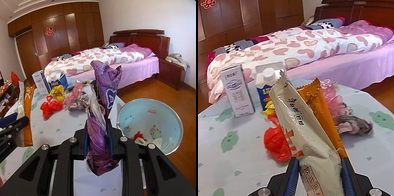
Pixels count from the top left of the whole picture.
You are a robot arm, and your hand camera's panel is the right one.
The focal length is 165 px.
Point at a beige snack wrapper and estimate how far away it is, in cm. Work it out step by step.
Position in the image: (304, 143)
Edges: (300, 163), (336, 151)
Span in the image = √((336 - 300)² + (163 - 151)²) = 38 px
Real span ≈ 2.7 cm
Distance = focal length × real span / span in the image = 165 × 2.7 / 38 = 11.7 cm
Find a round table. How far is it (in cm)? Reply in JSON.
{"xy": [212, 159], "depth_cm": 27.9}
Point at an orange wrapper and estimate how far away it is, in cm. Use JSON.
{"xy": [319, 104], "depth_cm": 13.8}
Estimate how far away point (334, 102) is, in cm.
33.7
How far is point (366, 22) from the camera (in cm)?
179.9
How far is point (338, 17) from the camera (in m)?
2.254
